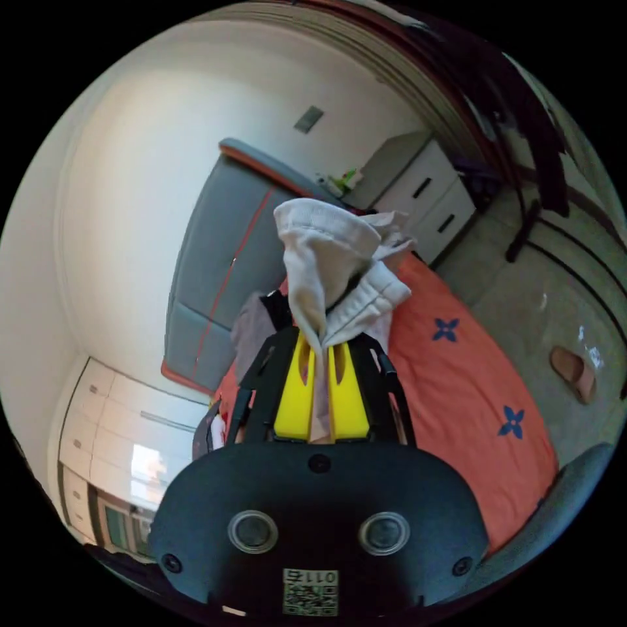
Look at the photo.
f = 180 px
| camera-to-surface at <375, 432> distance (inches) | 2 |
| camera-to-surface at <368, 396> distance (inches) | 3 |
| camera-to-surface at <385, 456> distance (inches) | 2 |
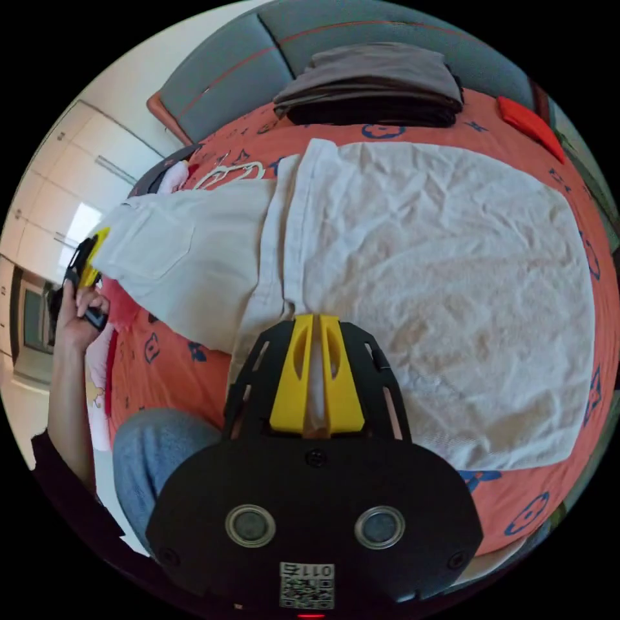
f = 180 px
| camera-to-surface at <298, 249> distance (inches) | 6 |
| camera-to-surface at <251, 388> distance (inches) | 3 |
| camera-to-surface at <204, 403> distance (inches) | 7 |
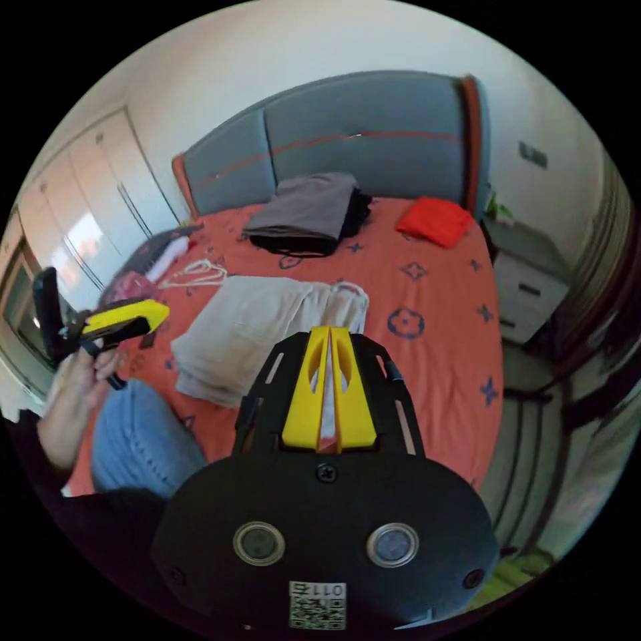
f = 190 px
| camera-to-surface at <459, 410> distance (inches) | 9 |
| camera-to-surface at <440, 237> distance (inches) | 17 |
| camera-to-surface at <378, 332> distance (inches) | 13 |
